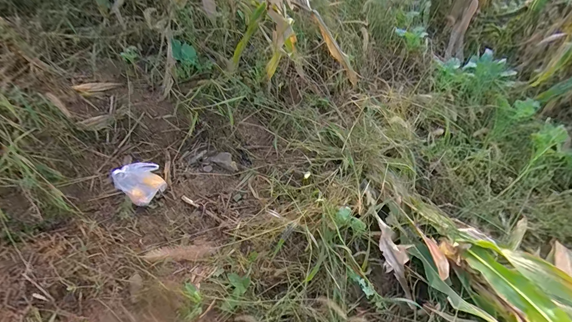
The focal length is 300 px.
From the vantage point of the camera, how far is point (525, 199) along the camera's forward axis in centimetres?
164.0

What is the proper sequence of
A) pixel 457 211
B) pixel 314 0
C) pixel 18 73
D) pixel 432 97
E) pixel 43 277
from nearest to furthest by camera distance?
1. pixel 43 277
2. pixel 18 73
3. pixel 457 211
4. pixel 432 97
5. pixel 314 0

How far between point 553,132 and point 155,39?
2.220 m

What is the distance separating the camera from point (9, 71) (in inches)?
52.75

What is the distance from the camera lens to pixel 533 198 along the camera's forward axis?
65.43 inches

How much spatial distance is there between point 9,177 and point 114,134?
0.423 meters

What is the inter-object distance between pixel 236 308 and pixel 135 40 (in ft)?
5.433

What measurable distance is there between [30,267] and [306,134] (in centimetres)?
131.5

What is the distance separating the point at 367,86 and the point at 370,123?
0.501 metres

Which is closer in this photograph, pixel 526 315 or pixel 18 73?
pixel 526 315

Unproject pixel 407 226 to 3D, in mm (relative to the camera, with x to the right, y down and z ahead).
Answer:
(562, 303, 1381)

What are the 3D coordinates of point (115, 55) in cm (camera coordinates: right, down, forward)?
(-97.0, -60.1, 169.9)

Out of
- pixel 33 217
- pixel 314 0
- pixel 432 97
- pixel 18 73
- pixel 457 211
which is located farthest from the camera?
pixel 314 0

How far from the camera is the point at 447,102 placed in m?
1.844

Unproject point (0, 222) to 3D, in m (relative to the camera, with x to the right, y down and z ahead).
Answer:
(-1.054, 0.226, 1.104)

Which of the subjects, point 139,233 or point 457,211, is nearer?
point 139,233

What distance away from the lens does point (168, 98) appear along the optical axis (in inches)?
64.31

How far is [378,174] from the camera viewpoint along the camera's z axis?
1502 mm

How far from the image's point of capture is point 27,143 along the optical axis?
1195 millimetres

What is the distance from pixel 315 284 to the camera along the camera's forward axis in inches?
49.84

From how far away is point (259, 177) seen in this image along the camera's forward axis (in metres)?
1.532

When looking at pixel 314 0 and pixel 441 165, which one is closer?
pixel 441 165

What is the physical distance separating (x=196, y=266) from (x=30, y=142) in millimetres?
831
